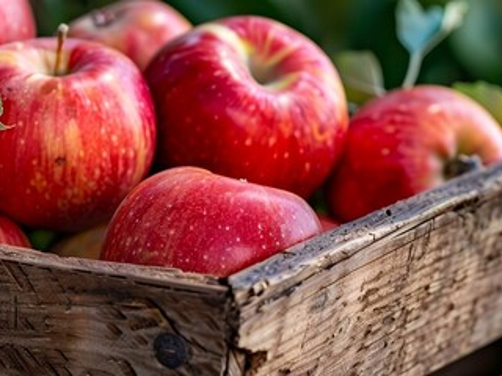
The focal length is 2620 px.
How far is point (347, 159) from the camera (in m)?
1.128
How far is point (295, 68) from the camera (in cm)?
110.1
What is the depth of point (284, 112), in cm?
107.3
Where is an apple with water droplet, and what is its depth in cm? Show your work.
Pixel: (206, 223)
Edges: (107, 229), (317, 220)
Span in the image = sqrt((317 - 107)^2 + (229 - 220)^2) = 210 px
Physical span: about 7.7 cm
Depth = focal length * physical span / span in the image = 2620 * 7.7 / 210 = 96.1 cm
